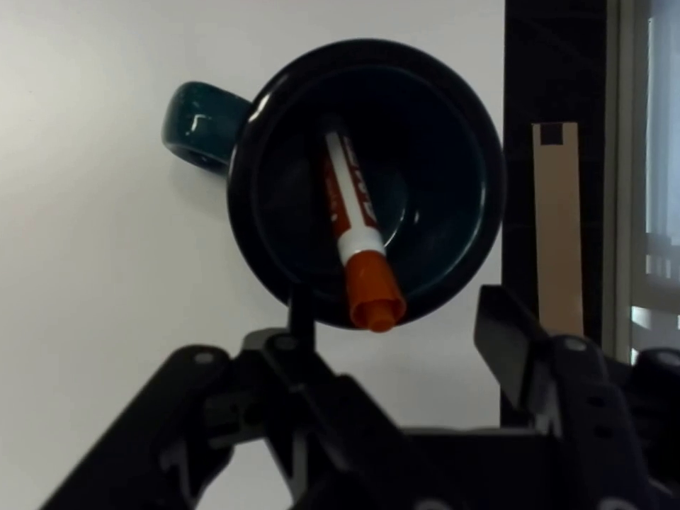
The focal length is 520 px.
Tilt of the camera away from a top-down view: 13°
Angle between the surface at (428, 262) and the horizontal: 75°
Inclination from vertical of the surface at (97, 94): 90°
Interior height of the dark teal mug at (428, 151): 7.2 centimetres
